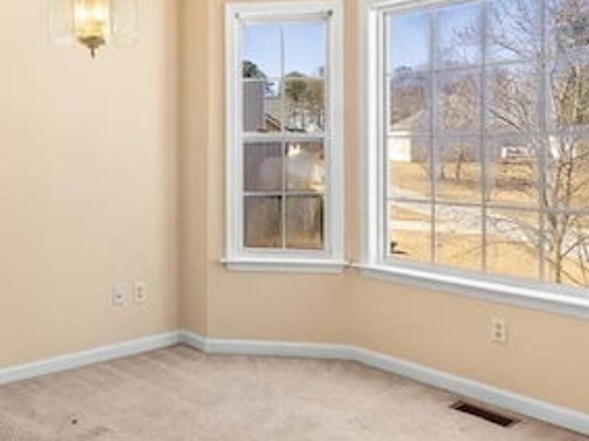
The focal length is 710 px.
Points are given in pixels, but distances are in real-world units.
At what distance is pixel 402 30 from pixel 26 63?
7.33ft

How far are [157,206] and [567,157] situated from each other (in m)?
2.38

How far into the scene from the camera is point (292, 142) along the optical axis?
15.0 ft

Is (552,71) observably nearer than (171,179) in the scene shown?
Yes

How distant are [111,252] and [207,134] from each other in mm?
980

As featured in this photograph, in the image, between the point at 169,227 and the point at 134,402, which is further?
the point at 169,227

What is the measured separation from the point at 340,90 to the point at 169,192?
1.29 m

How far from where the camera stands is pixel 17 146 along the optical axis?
3.78m

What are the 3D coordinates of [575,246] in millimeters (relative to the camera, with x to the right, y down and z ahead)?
(1331, 106, 3779)

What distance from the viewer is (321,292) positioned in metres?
4.59

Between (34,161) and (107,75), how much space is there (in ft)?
2.40

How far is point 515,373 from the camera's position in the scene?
12.8 ft

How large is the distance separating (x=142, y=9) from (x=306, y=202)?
164cm

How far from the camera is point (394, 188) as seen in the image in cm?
443

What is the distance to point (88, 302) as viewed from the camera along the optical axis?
167 inches

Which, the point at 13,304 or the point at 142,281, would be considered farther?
the point at 142,281

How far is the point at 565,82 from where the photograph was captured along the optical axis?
371 centimetres

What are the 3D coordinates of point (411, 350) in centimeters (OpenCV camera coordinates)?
(63, 72, 432)

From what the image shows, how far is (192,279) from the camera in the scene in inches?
185

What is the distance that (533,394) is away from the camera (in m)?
3.84

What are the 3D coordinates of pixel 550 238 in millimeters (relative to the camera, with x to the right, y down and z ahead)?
(1245, 69, 3855)
